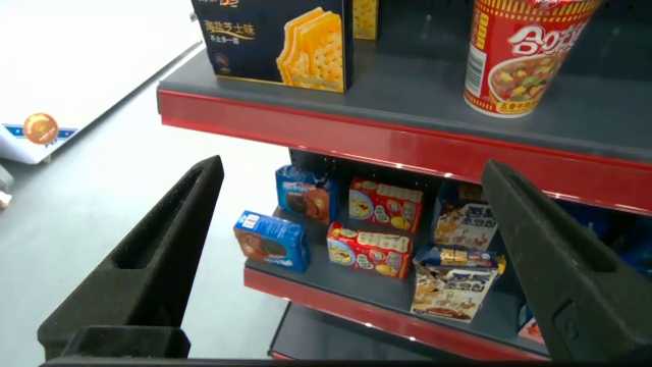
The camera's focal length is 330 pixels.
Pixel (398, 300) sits 60 cm from the camera.
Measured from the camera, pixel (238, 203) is 159 cm away.
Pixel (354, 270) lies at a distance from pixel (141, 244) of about 59 cm.
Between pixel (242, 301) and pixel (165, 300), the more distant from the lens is pixel (242, 301).
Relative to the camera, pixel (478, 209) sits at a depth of 56 cm.
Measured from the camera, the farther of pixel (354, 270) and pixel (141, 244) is pixel (354, 270).
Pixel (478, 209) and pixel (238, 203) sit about 122 cm from each other.
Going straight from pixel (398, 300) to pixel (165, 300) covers 57 cm.
